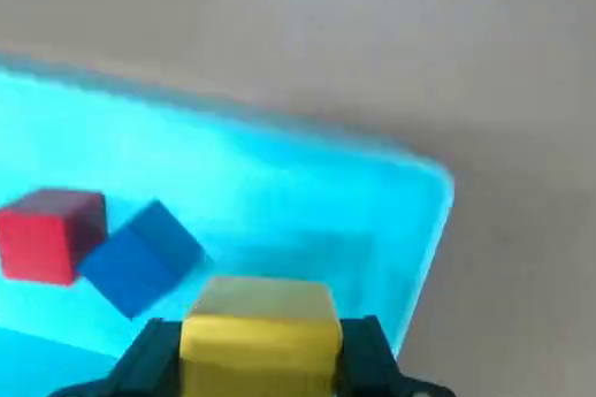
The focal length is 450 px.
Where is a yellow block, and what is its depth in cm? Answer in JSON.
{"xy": [261, 338], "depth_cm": 12.3}
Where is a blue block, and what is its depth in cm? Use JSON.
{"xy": [149, 254], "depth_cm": 27.1}
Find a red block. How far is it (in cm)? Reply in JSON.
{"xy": [47, 231], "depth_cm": 26.8}
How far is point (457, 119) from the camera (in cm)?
27.2
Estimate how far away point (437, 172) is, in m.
0.186
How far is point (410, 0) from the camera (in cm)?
25.5
